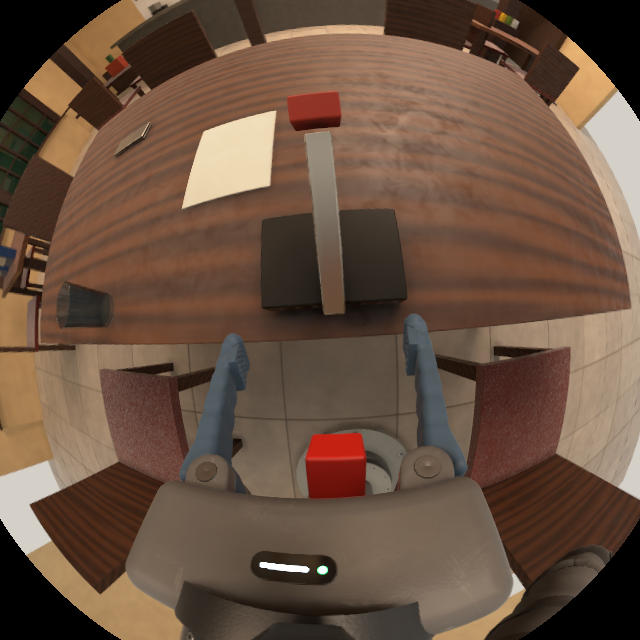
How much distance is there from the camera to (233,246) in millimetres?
233

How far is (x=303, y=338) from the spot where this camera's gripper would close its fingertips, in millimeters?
47

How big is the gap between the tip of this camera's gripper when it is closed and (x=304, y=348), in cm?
79.6

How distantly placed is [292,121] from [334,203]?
0.215ft

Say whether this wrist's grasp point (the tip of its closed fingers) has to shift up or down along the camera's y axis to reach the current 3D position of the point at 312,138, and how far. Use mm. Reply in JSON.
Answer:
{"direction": "up", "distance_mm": 136}

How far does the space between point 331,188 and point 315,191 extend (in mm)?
11

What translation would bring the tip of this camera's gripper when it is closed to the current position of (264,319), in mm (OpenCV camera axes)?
(-58, -18, 48)

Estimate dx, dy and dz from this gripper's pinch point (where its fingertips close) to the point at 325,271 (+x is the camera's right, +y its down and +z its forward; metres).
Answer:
(0.002, -0.053, -0.010)

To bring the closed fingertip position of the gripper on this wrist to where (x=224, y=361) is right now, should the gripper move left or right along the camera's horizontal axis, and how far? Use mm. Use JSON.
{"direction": "left", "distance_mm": 66}

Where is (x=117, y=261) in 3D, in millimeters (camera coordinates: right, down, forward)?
(-328, -95, 255)

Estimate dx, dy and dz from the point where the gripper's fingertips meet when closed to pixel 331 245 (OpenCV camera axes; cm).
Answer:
(0.6, -7.0, -2.1)

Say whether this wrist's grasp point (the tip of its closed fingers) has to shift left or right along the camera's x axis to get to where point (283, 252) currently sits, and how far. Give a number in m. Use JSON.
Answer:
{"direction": "left", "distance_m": 0.036}

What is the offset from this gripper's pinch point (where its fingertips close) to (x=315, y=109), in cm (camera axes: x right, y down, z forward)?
(-0.5, -15.1, -7.5)

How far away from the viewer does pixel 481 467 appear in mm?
441

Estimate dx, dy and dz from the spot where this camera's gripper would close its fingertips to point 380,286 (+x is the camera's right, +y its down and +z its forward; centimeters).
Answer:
(5.0, -4.6, 1.3)

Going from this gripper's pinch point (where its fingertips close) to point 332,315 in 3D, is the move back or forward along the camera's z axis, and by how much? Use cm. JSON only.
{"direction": "forward", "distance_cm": 4.2}

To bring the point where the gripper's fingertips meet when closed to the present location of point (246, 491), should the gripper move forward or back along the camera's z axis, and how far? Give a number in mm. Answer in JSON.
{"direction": "back", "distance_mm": 104}

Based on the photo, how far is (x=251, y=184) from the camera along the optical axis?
234 mm

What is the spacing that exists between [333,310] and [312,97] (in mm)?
161

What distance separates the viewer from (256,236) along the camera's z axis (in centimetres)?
23.1
